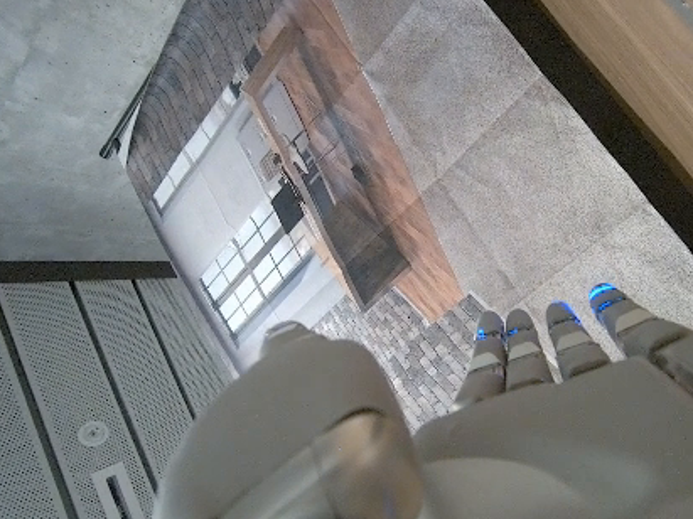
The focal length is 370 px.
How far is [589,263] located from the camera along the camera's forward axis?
1.448 ft

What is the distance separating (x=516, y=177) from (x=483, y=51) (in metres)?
0.181

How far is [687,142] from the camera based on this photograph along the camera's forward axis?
35.8cm

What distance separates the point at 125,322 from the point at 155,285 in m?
0.216

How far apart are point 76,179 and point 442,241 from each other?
3.978ft

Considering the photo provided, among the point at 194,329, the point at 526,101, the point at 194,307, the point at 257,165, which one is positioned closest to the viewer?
the point at 526,101

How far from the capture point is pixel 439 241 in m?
0.571

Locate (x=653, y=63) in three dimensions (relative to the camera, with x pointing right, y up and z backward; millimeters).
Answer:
(305, 182, -332)

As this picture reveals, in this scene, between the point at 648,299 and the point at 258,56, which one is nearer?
the point at 648,299

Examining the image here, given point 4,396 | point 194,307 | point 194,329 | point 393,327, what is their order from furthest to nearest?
point 194,329 → point 4,396 → point 194,307 → point 393,327

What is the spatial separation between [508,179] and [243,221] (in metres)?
0.537

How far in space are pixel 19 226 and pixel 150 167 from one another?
628mm

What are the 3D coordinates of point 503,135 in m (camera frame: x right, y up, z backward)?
(0.227, 0.165, -0.518)

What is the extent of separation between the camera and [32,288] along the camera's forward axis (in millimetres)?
1448

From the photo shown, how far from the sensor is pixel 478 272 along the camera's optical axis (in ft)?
1.744

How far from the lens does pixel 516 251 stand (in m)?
0.499

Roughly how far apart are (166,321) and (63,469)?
1.914 feet

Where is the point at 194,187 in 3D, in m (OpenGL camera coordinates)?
(-0.316, 0.139, -0.920)

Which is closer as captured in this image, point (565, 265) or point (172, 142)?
point (565, 265)

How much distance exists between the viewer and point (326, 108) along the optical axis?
2.333 ft

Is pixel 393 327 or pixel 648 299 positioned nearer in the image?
pixel 648 299

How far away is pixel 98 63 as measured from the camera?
3.604 feet

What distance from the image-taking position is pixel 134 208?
151.8cm
